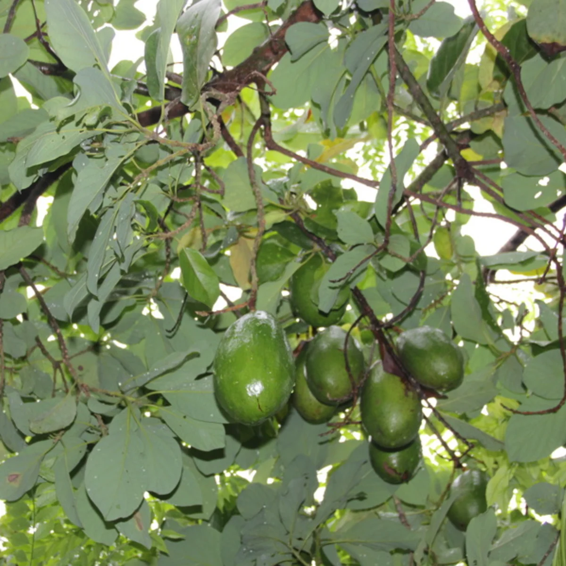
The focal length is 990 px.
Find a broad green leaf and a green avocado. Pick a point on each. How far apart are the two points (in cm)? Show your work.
Broad green leaf: at (118, 470), depth ≈ 125.7 cm
Green avocado: at (253, 368), depth ≈ 115.6 cm
Offset in the image plane ≈ 22.3 cm
Depth offset = 125.7 − 115.6 = 10.1 cm
Total distance = √(offset in the image plane² + depth offset²) = √(22.3² + 10.1²) = 24.5 cm
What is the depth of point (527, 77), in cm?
133.6
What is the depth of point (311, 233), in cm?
143.4
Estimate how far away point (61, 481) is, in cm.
133.3
